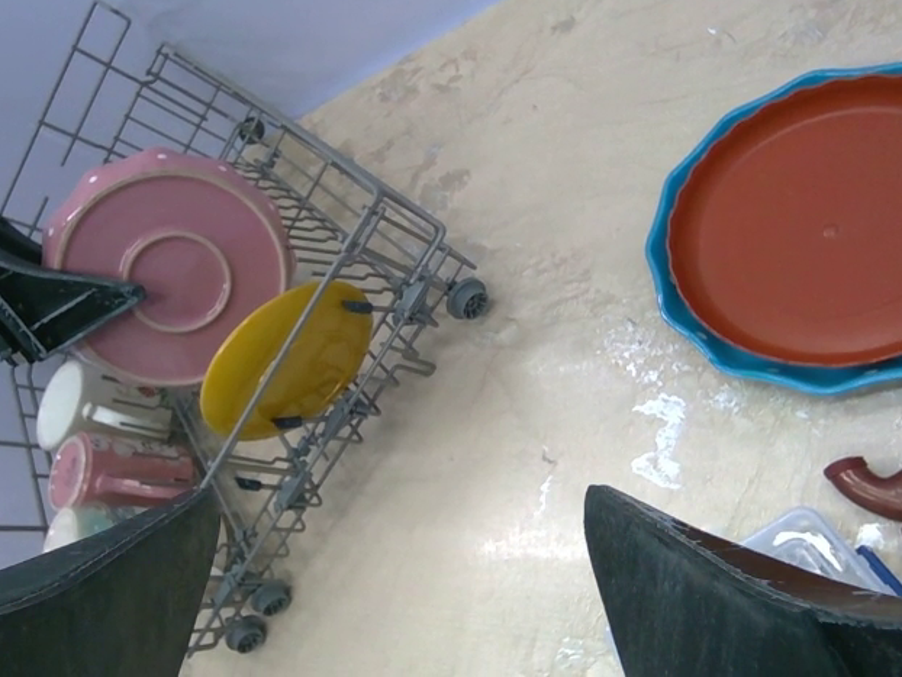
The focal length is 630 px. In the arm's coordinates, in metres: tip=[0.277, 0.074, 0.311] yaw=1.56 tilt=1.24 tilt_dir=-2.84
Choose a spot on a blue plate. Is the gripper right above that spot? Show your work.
Blue plate: pixel (818, 380)
Spot straight below the gripper: (746, 550)
Gap right in the image ≈ 0.058 m
Gap up in the image ≈ 0.083 m
Image right, in the arm's axes = (cos(yaw), sin(yaw)) = (cos(1.56), sin(1.56)) = (0.011, 1.000)
Image up, in the arm's axes = (-sin(yaw), cos(yaw)) = (-1.000, 0.011)
Move = gap right × image right + gap up × image up = 0.058 × (0.011, 1.000) + 0.083 × (-1.000, 0.011) = (-0.082, 0.059) m
New position = tip + move = (0.277, 0.074) + (-0.082, 0.059) = (0.195, 0.133) m
Length of the move = √((-0.082)² + 0.059²) = 0.101 m
Lined up (within 0.02 m)? 0.101 ≥ 0.02, so no
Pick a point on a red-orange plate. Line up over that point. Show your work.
Red-orange plate: pixel (840, 219)
Spot straight below the gripper: (746, 550)
Gap right in the image ≈ 0.089 m
Gap up in the image ≈ 0.176 m
Image right, in the arm's axes = (cos(yaw), sin(yaw)) = (cos(1.56), sin(1.56)) = (0.011, 1.000)
Image up, in the arm's axes = (-sin(yaw), cos(yaw)) = (-1.000, 0.011)
Move = gap right × image right + gap up × image up = 0.089 × (0.011, 1.000) + 0.176 × (-1.000, 0.011) = (-0.175, 0.091) m
New position = tip + move = (0.277, 0.074) + (-0.175, 0.091) = (0.102, 0.165) m
Length of the move = √((-0.175)² + 0.091²) = 0.197 m
Already lined up (within 0.02 m)? 0.197 ≥ 0.02, so no
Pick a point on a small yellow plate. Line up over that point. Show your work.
Small yellow plate: pixel (324, 358)
Spot straight below the gripper: (746, 550)
Gap right in the image ≈ -0.230 m
Gap up in the image ≈ 0.140 m
Image right, in the arm's axes = (cos(yaw), sin(yaw)) = (cos(1.56), sin(1.56)) = (0.011, 1.000)
Image up, in the arm's axes = (-sin(yaw), cos(yaw)) = (-1.000, 0.011)
Move = gap right × image right + gap up × image up = -0.230 × (0.011, 1.000) + 0.140 × (-1.000, 0.011) = (-0.143, -0.228) m
New position = tip + move = (0.277, 0.074) + (-0.143, -0.228) = (0.134, -0.154) m
Length of the move = √((-0.143)² + (-0.228)²) = 0.269 m
Already lined up (within 0.02 m)? 0.269 ≥ 0.02, so no
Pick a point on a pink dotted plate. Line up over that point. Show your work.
Pink dotted plate: pixel (166, 223)
Spot straight below the gripper: (746, 550)
Gap right in the image ≈ -0.298 m
Gap up in the image ≈ 0.236 m
Image right, in the arm's axes = (cos(yaw), sin(yaw)) = (cos(1.56), sin(1.56)) = (0.011, 1.000)
Image up, in the arm's axes = (-sin(yaw), cos(yaw)) = (-1.000, 0.011)
Move = gap right × image right + gap up × image up = -0.298 × (0.011, 1.000) + 0.236 × (-1.000, 0.011) = (-0.239, -0.295) m
New position = tip + move = (0.277, 0.074) + (-0.239, -0.295) = (0.038, -0.221) m
Length of the move = √((-0.239)² + (-0.295)²) = 0.380 m
Already lined up (within 0.02 m)? 0.380 ≥ 0.02, so no
